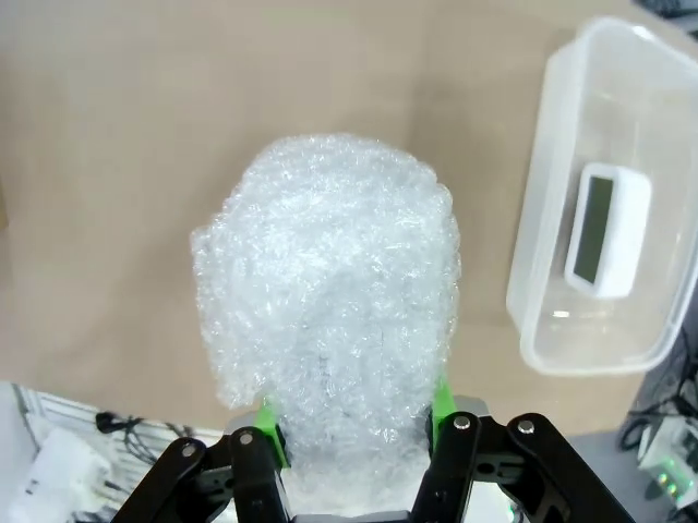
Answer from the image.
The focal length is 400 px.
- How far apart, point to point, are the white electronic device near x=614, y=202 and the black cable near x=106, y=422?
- 32.6 in
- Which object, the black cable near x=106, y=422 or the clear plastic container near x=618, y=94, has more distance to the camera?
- the black cable
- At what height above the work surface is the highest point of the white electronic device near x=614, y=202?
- 2.9 in
